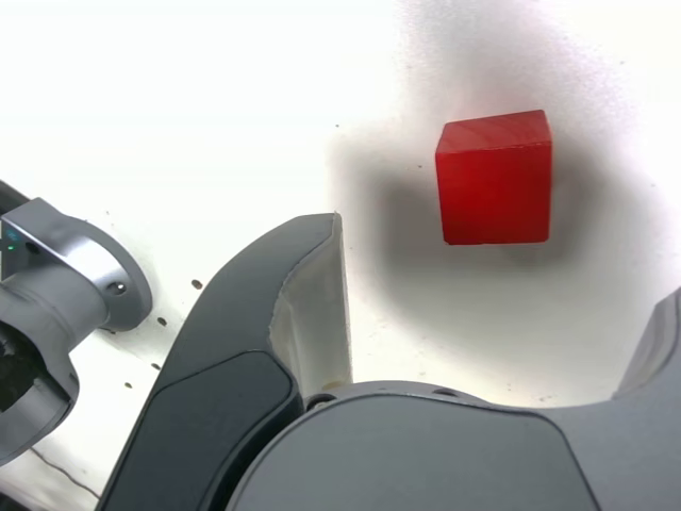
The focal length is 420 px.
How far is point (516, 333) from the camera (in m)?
0.24
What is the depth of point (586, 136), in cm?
17.0
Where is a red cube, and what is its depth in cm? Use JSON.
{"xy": [493, 160], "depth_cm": 14.9}
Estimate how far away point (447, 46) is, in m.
0.17
